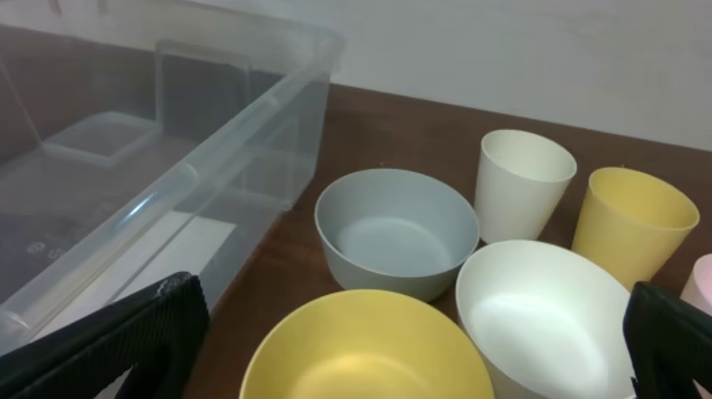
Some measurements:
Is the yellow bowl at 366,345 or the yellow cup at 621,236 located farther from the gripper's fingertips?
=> yellow cup
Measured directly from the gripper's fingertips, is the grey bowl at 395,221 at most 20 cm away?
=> No
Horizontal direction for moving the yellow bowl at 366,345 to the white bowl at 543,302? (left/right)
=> right
